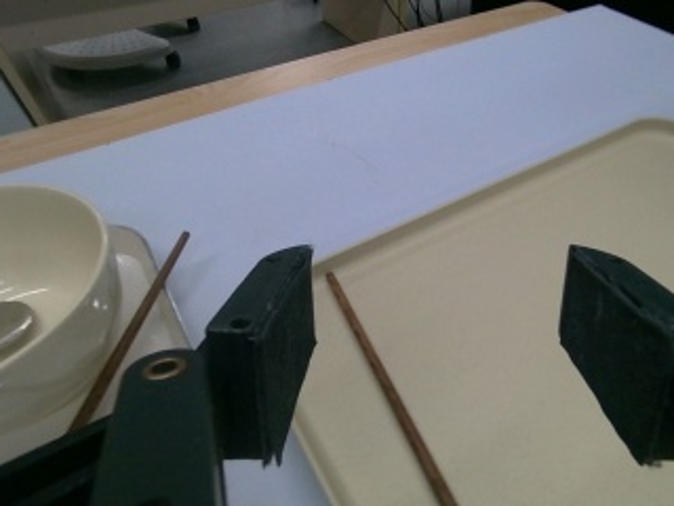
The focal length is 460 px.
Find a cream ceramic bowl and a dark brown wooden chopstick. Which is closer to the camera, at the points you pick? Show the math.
Cream ceramic bowl: at (28, 254), depth: about 23.3 cm
Dark brown wooden chopstick: at (413, 435), depth: about 20.4 cm
Comparison: 20.4 < 23.3
Answer: dark brown wooden chopstick
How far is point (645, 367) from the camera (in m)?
0.073
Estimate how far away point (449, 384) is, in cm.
22.3
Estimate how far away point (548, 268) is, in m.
0.276
